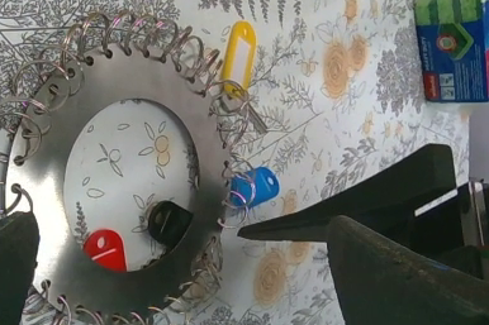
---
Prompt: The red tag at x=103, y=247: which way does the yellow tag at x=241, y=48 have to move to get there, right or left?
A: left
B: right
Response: A

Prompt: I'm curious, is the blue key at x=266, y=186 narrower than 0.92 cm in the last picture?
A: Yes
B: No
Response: B

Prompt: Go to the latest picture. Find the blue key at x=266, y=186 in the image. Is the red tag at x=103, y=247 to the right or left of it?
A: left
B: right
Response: A

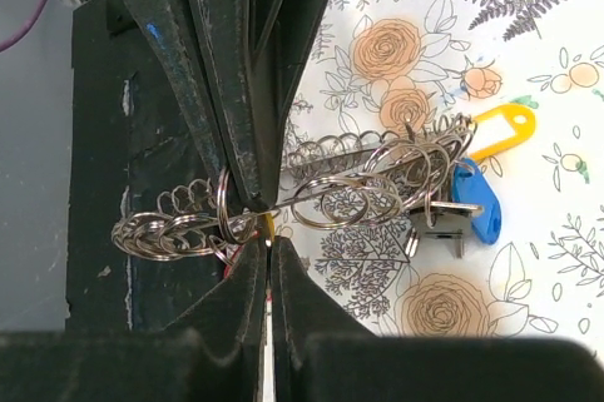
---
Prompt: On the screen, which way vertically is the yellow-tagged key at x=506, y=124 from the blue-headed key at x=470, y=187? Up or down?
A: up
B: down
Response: A

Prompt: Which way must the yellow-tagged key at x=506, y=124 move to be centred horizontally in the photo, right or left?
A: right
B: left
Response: B

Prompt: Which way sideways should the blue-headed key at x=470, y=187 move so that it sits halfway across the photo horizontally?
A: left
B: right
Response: A

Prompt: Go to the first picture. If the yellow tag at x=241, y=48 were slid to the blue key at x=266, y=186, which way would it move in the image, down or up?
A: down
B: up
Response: A

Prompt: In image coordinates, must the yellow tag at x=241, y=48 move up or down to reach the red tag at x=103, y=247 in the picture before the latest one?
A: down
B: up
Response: A

